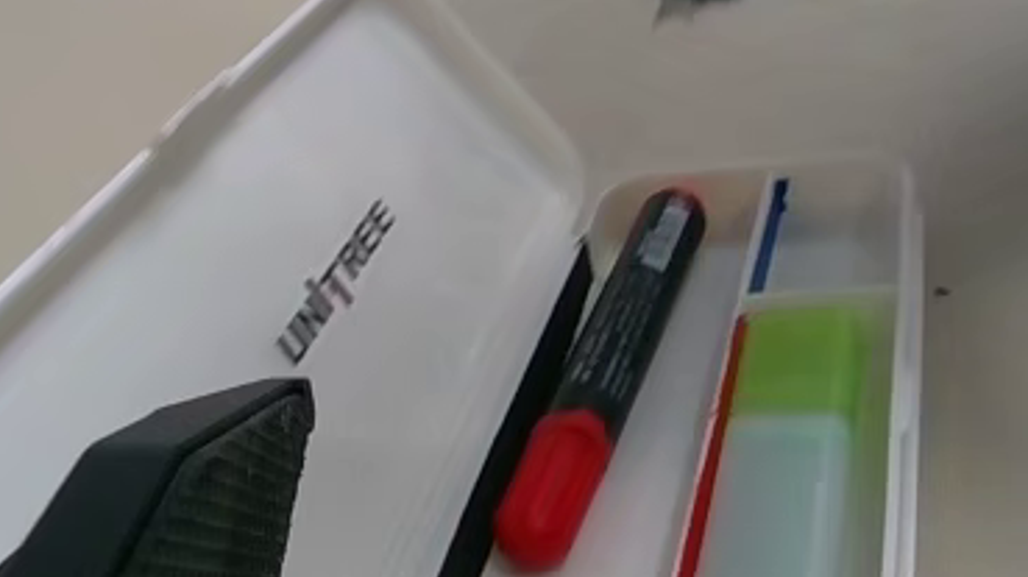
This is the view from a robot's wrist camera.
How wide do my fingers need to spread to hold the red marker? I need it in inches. Approximately 0.7 inches.
